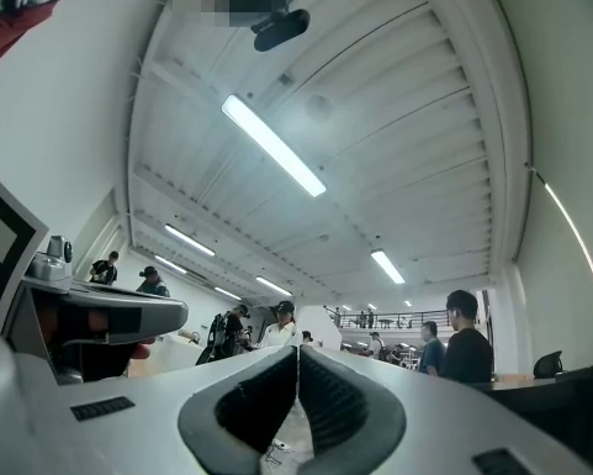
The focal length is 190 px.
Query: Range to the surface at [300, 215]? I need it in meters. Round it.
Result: 3.00 meters.
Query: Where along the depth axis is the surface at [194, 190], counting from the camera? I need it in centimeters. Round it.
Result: 298 centimeters.
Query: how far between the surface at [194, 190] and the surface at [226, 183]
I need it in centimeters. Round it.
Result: 75 centimeters.
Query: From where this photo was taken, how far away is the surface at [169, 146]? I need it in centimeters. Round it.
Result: 226 centimeters.
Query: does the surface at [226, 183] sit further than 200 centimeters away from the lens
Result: Yes.
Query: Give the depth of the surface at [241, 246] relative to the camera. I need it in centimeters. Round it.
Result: 393 centimeters.
